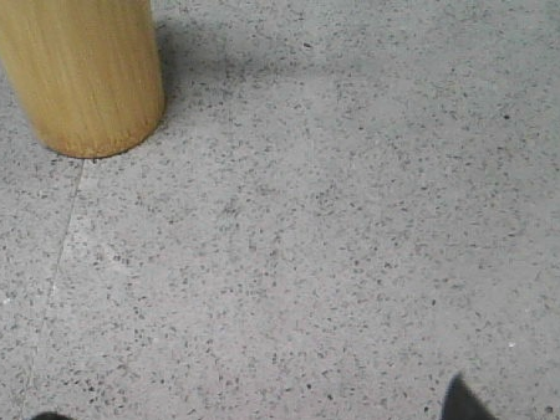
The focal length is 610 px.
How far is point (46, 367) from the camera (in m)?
0.283
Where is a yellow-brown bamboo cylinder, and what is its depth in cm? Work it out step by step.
Pixel: (79, 59)
Endpoints: (9, 78), (159, 78)
Span in pixels = 159 - 9 = 150 px
True span ~ 7.6 cm
Depth = focal length * true span / span in pixels = 610 * 7.6 / 150 = 30.9 cm
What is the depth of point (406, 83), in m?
0.366
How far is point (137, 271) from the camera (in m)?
0.307
